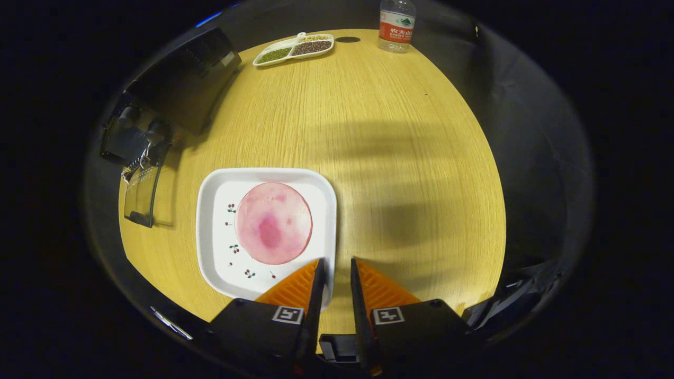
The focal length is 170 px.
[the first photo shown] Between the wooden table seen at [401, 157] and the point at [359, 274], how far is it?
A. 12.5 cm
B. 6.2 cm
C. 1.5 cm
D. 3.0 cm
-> A
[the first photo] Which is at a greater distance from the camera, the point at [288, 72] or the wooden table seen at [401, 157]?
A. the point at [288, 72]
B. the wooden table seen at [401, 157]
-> A
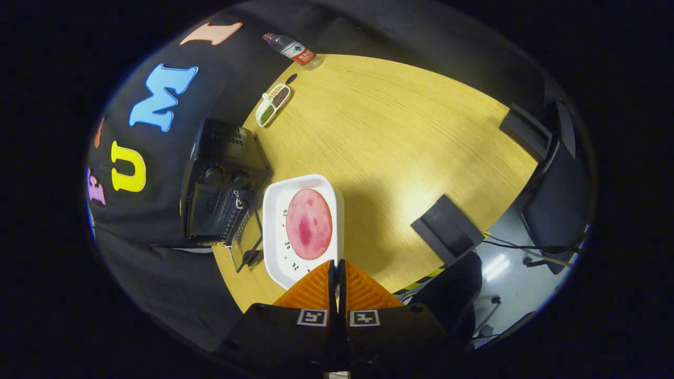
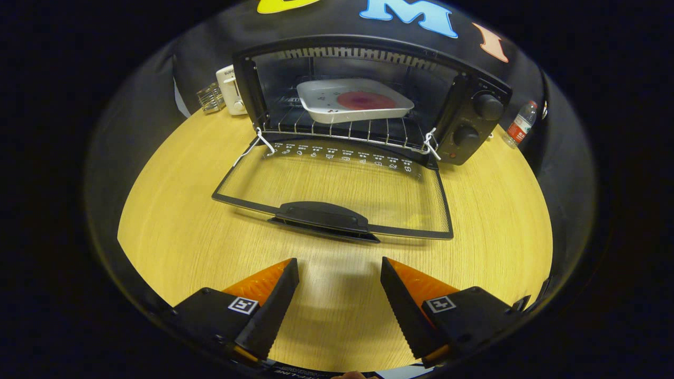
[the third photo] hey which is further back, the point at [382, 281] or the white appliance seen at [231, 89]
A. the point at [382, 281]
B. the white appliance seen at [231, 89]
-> B
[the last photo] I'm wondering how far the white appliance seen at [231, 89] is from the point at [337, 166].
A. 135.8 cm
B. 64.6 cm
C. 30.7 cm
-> C
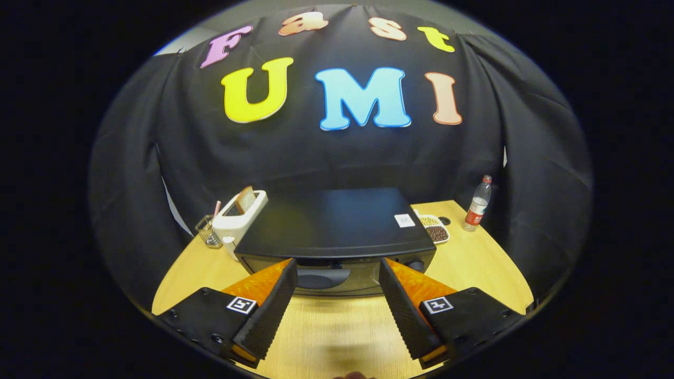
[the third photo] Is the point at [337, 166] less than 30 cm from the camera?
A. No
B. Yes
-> B
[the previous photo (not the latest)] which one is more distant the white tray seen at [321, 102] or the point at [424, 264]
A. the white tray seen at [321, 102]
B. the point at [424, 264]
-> A
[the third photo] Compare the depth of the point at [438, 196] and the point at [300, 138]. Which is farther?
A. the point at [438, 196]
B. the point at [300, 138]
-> B
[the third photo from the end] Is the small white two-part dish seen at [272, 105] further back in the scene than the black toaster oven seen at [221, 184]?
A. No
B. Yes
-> B
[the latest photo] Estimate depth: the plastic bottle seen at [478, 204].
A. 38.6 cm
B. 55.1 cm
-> A
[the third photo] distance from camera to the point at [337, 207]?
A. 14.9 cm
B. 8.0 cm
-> A
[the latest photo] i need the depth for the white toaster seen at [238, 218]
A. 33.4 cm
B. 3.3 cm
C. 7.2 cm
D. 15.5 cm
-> A
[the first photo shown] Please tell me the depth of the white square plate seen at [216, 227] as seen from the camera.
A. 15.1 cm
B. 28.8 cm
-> A
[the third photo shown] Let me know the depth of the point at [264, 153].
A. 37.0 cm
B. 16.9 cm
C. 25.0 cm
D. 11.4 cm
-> C
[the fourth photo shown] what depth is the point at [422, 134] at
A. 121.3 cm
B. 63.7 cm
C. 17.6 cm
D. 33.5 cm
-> B
